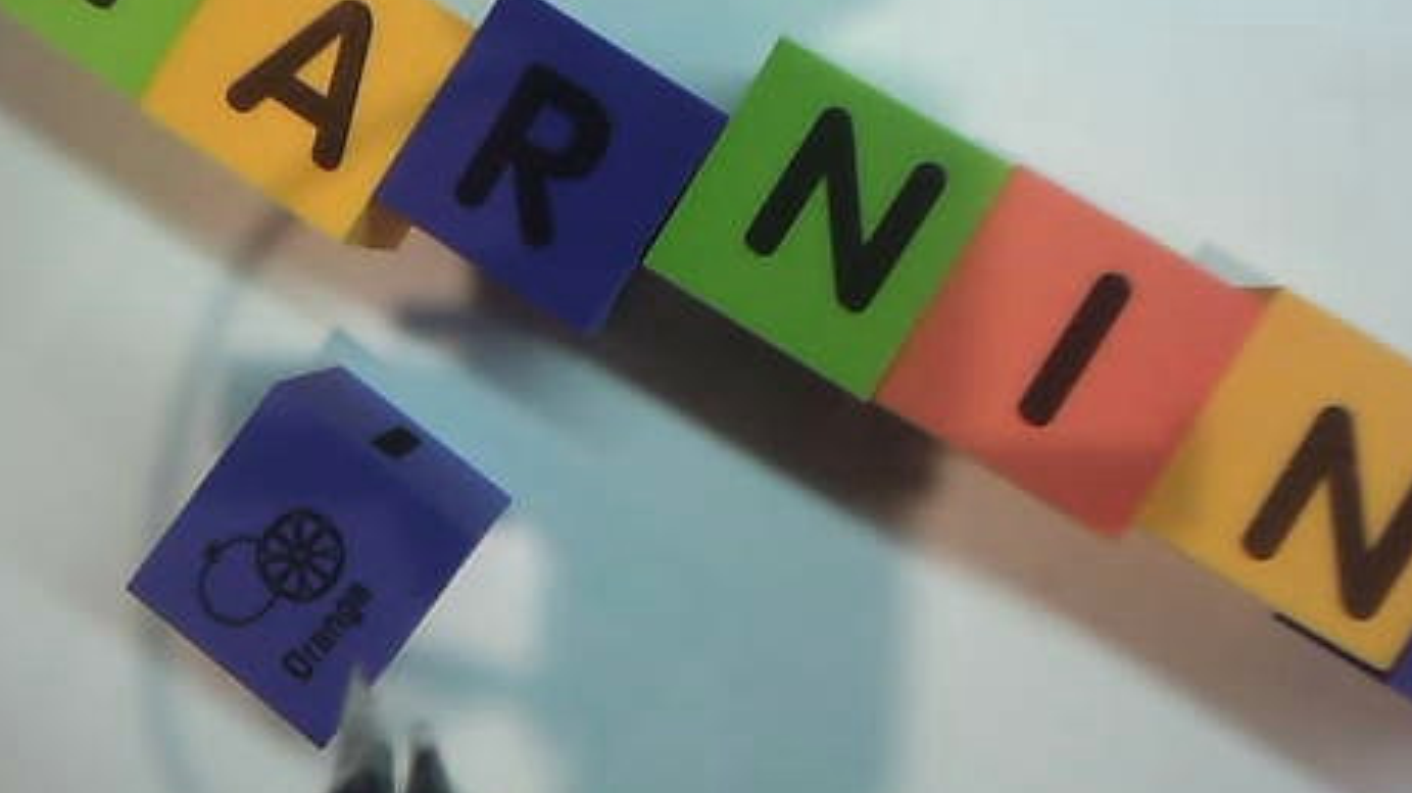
(1) For a 100 millimeters opening, is the blue block seen at [552, 154] narrow enough?
Solution: Yep
(2) Could you work out the distance between the green block seen at [810, 120] and the blue block seen at [552, 154] in millimetres? Roughly is fine.
Solution: Roughly 50 millimeters
(3) From this photo, how wide is the green block seen at [810, 120] in millimetres? Roughly is fine.
Solution: Roughly 49 millimeters
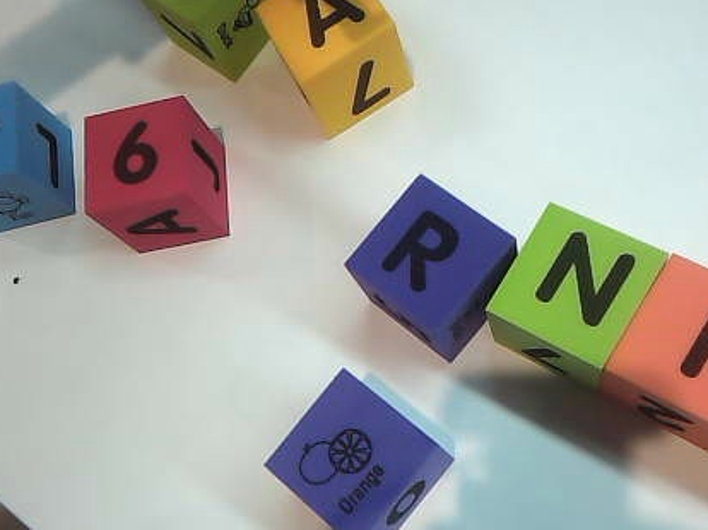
(4) For a 200 millimeters opening, is the red block seen at [156, 163] narrow enough?
Solution: Yep
(5) Could you work out the distance between the purple cube seen at [433, 262] and the green block seen at [566, 301] in millimetres? Roughly is fine.
Solution: Roughly 56 millimeters
